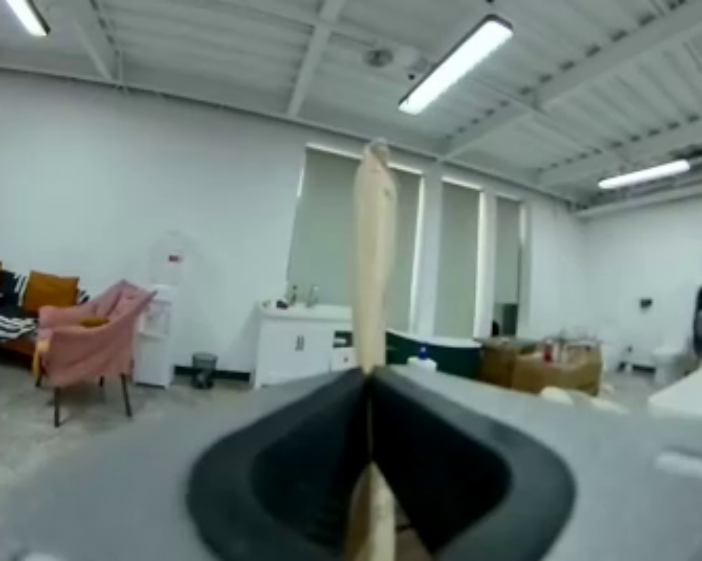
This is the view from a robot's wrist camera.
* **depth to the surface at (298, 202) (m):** 3.03
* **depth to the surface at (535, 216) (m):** 4.09
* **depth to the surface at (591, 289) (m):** 4.29
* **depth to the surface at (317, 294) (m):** 3.03
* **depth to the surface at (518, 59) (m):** 1.76
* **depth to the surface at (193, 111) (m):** 2.59
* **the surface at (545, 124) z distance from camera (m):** 2.56
